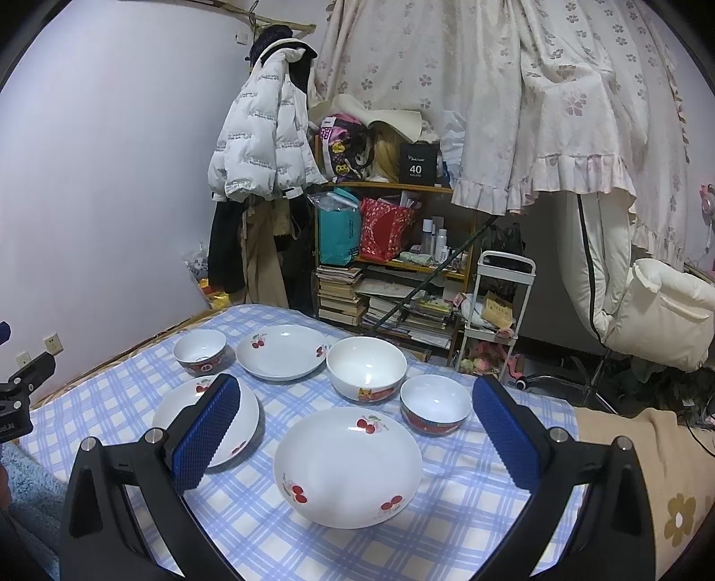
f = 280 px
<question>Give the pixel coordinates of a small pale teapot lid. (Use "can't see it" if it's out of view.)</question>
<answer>can't see it</answer>
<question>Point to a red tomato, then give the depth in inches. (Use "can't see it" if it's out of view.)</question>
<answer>can't see it</answer>
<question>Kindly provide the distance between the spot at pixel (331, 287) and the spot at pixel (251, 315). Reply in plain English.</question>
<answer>Best guess: 24.1 inches.</answer>
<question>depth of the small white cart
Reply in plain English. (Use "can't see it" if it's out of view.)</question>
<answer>Estimated at 35.3 inches.</answer>
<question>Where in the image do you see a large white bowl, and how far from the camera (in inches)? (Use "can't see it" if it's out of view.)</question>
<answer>(367, 367), 19.8 inches</answer>
